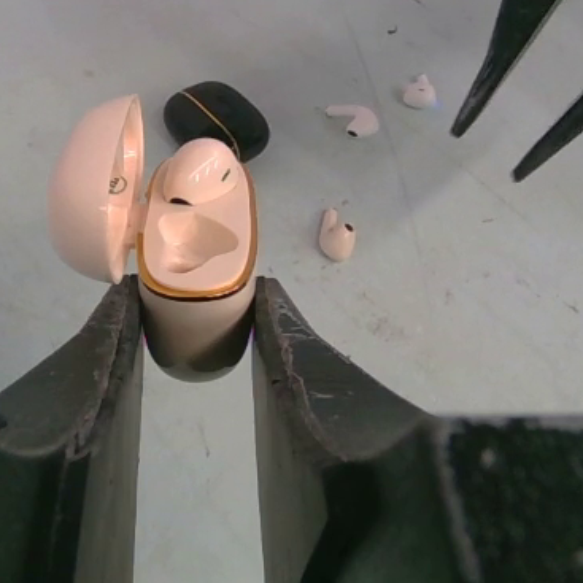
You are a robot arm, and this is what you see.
1. Tell me how wide the whitish earbud @ column 199, row 169 is.
0.015 m
2. How far would I have to move to get from the cream charging case @ column 194, row 240 to the whitish earbud @ column 199, row 169 in a straight line?
a) 0.027 m b) 0.017 m
b) 0.017 m
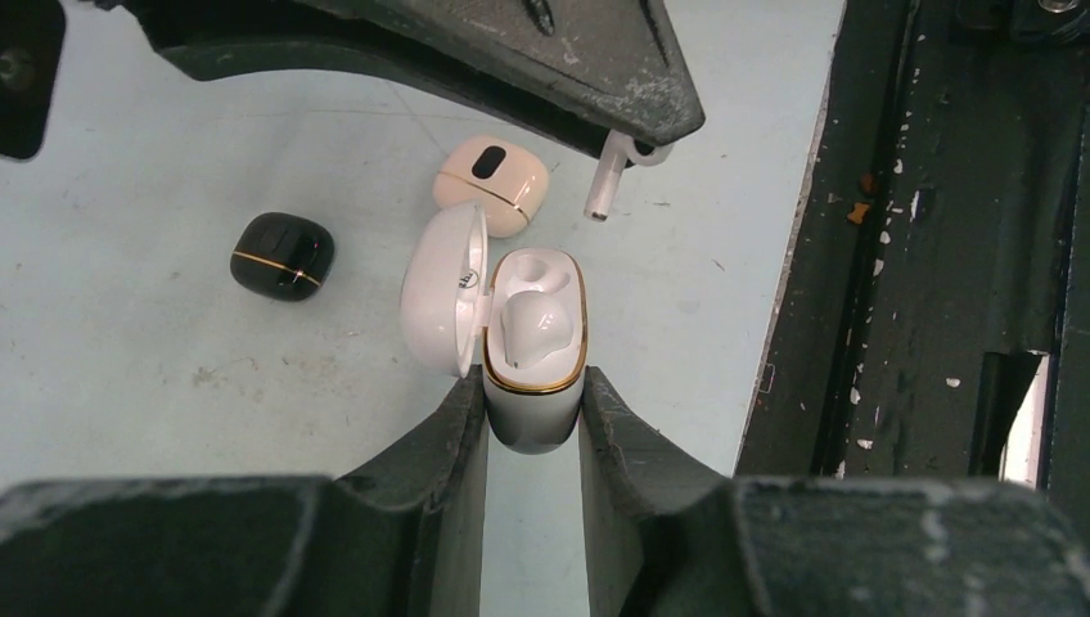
3. Tell me how wide the small black case @ column 282, row 257 is.
a) 0.029 m b) 0.017 m c) 0.050 m
c) 0.050 m
4. How far would I have to move to get from the white charging case @ column 451, row 309 to the white earbud @ column 618, row 151 in a straight line?
a) 0.060 m b) 0.258 m c) 0.029 m d) 0.124 m
a) 0.060 m
